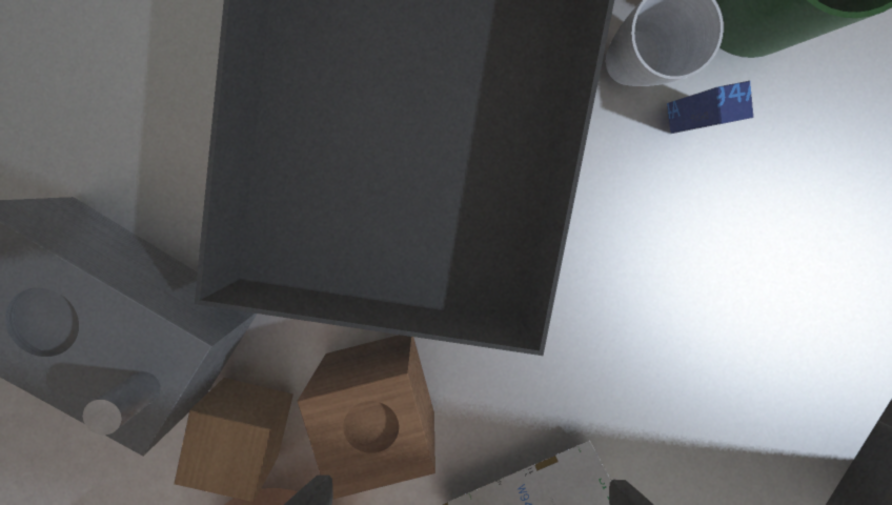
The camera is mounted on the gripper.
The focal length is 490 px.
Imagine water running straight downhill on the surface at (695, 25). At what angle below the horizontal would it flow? 85°
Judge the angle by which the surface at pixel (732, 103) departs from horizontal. 0°
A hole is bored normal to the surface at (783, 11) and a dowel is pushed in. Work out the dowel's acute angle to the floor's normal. 90°
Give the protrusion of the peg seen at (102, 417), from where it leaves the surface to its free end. 3.6 cm
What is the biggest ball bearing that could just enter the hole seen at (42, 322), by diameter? 4.0 cm
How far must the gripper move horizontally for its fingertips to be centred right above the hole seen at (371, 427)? 8.2 cm
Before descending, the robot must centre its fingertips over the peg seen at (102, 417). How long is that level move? 17.8 cm
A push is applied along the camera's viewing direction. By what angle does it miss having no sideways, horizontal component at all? 8°
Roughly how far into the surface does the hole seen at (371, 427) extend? 0.8 cm
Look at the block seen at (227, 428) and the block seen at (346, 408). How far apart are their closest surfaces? 3.2 cm
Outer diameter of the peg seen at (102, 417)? 1.9 cm
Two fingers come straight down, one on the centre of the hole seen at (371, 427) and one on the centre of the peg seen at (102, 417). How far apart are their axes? 13.1 cm
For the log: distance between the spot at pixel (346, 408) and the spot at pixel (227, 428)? 8.8 cm
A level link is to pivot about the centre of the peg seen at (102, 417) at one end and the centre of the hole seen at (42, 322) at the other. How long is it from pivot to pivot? 6.5 cm
